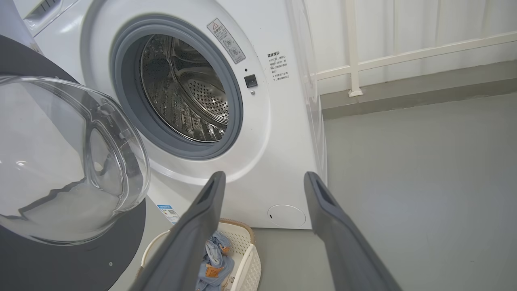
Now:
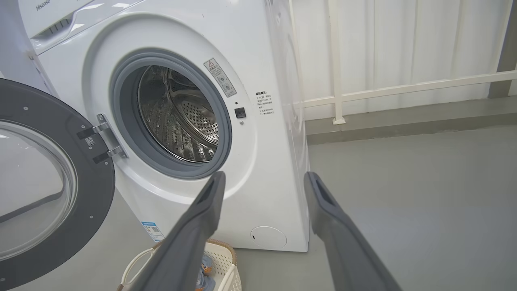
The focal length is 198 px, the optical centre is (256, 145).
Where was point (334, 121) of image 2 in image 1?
[350, 93]
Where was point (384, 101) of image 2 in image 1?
[405, 68]
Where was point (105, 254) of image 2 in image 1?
hidden
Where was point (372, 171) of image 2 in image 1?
[394, 144]
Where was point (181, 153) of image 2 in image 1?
[191, 134]
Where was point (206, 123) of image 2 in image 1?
[214, 102]
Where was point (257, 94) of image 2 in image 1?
[269, 56]
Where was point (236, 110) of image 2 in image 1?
[245, 78]
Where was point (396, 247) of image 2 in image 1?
[425, 221]
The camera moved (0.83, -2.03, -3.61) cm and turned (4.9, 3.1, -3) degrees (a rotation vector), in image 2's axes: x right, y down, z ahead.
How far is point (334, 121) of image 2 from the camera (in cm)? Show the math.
In image 1: (350, 93)
Lens distortion: small
With the camera's turn undone = (350, 93) rotated by (-4.9, -3.1, 3) degrees = (338, 116)
Parallax in y = 116 - 121 = -5 px, too small to triangulate
Depth ≈ 109.8 cm
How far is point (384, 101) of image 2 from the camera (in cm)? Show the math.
In image 1: (405, 68)
Lens distortion: small
With the camera's turn undone = (405, 68) rotated by (-4.9, -3.1, 3) degrees = (388, 96)
Parallax in y = 96 - 101 = -5 px, too small to triangulate
Depth ≈ 107.5 cm
